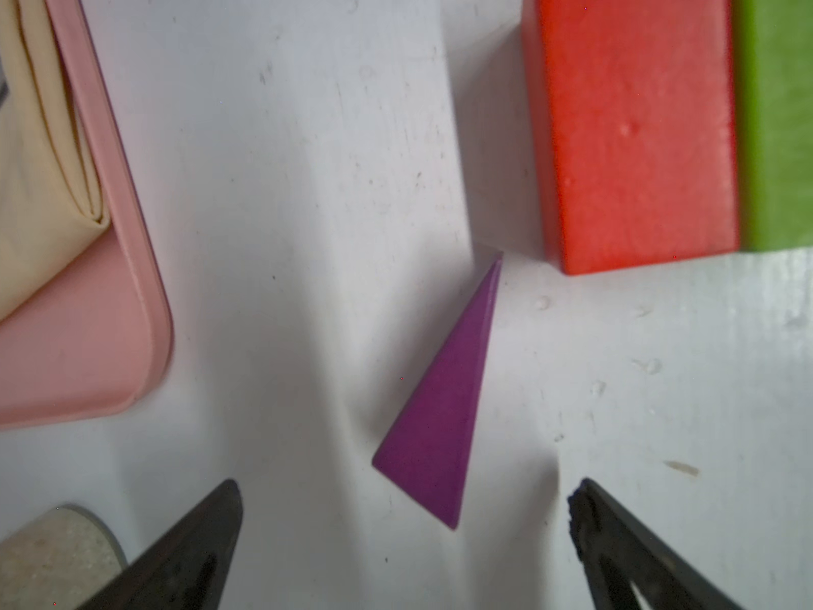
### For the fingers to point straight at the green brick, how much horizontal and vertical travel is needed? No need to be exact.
64 millimeters to the right and 77 millimeters up to line up with the green brick.

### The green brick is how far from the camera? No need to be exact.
The depth is 56 millimeters.

